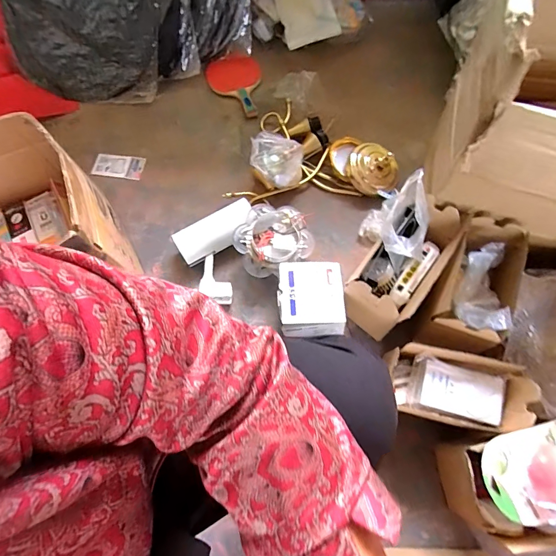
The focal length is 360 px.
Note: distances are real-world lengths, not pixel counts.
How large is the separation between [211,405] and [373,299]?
17.71 inches

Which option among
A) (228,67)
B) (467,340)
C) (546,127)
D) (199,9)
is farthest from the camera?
(228,67)

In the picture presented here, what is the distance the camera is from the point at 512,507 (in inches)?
17.69

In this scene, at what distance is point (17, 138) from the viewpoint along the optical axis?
68.5cm

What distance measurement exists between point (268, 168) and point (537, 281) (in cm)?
56.3

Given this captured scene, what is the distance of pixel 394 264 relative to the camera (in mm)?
641

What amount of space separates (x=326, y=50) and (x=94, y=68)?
0.658m

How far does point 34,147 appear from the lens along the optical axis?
70.5cm

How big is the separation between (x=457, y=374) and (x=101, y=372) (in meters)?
0.566

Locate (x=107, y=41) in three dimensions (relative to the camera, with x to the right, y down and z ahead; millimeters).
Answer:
(-465, -643, 977)

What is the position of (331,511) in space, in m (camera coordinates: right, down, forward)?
(0.030, 0.129, 0.198)

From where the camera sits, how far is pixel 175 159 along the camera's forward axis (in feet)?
3.144

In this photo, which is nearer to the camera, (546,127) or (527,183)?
(546,127)

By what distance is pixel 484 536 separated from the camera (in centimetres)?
58.9

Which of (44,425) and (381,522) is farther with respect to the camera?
(381,522)

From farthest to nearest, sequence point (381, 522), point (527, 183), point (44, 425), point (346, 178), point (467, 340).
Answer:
1. point (346, 178)
2. point (467, 340)
3. point (527, 183)
4. point (381, 522)
5. point (44, 425)

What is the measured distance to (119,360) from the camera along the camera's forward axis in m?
0.155

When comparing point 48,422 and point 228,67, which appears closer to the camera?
point 48,422

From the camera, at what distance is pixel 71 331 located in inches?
5.43

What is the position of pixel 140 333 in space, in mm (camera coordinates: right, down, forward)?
(-64, 26, 168)

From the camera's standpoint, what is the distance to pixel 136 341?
0.545 ft

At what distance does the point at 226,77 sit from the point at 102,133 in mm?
416

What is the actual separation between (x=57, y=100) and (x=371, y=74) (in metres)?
0.910
